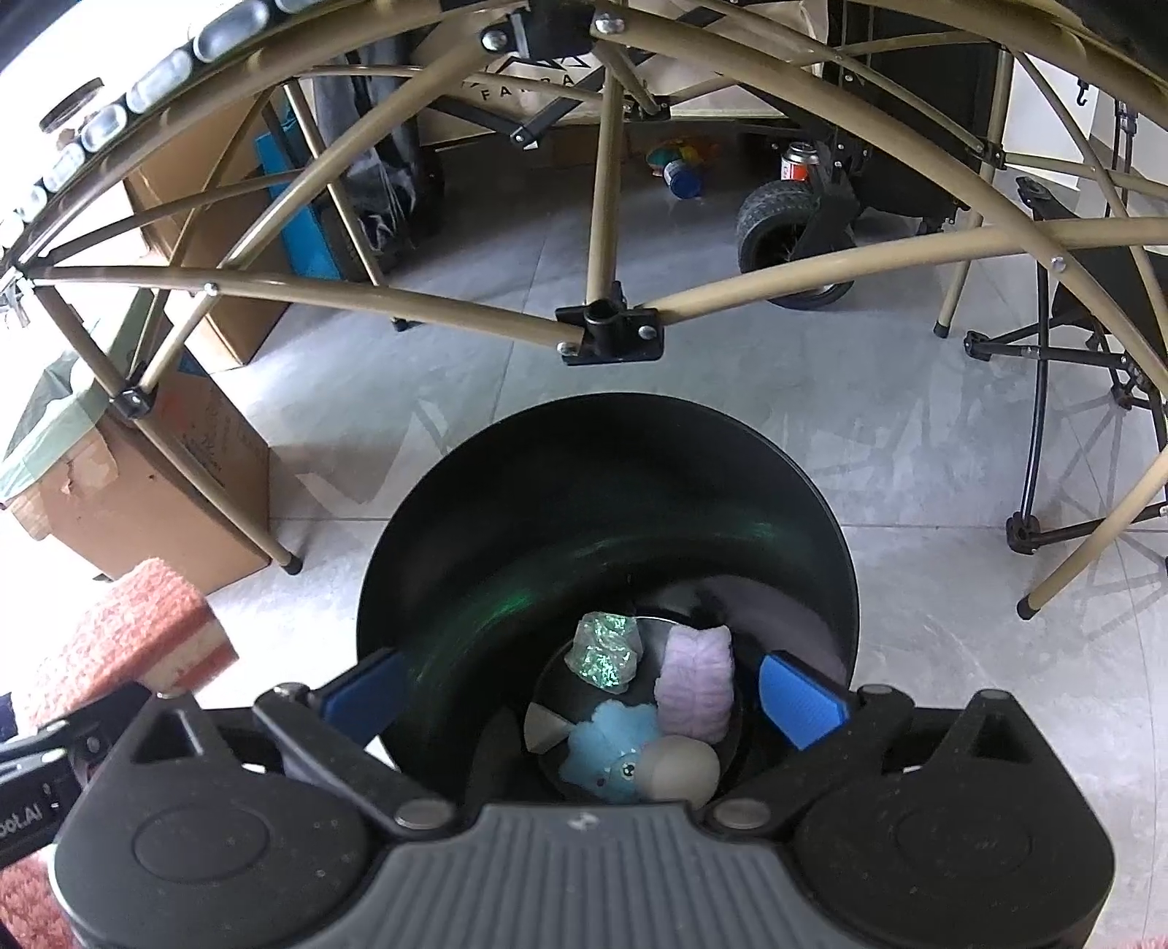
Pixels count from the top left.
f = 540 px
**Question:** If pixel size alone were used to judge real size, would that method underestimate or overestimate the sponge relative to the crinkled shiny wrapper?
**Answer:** overestimate

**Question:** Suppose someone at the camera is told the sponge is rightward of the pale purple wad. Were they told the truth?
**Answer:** no

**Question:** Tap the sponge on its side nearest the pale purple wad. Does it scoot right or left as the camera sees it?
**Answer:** left

